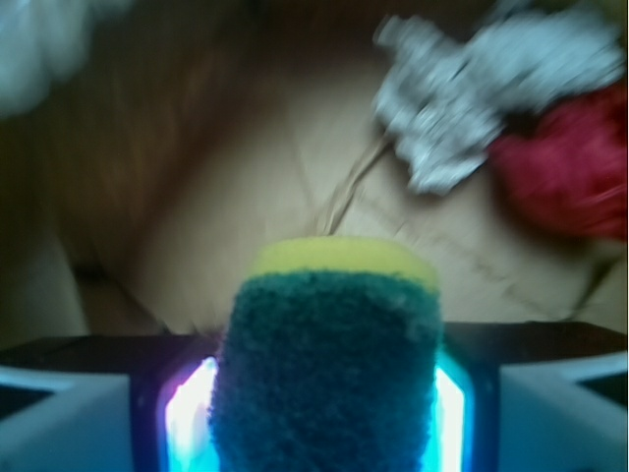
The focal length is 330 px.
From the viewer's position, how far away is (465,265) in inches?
5.33

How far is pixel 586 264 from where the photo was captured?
0.126 meters

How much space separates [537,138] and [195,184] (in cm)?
14.1

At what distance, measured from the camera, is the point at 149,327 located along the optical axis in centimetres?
15.4

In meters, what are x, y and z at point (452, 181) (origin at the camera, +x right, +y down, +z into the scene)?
(0.056, -0.021, 0.116)

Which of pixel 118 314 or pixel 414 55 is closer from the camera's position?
pixel 414 55

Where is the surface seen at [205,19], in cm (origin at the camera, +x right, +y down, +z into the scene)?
(-5.1, -12.1, 16.9)

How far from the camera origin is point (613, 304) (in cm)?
12.1

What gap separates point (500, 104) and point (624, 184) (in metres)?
0.045

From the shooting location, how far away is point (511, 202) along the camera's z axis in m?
0.134

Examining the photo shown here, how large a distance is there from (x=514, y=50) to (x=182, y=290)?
0.160 meters

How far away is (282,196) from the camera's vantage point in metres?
0.151

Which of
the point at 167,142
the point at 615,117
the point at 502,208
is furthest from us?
the point at 167,142

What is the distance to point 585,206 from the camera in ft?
0.313

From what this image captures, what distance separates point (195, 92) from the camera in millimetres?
164

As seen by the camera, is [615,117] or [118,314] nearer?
[615,117]

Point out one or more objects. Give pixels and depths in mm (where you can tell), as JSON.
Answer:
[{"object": "rag", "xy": [472, 93], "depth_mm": 104}, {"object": "red cloth", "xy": [576, 172], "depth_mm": 93}, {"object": "green sponge", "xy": [329, 369]}]

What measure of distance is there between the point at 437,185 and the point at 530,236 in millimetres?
53
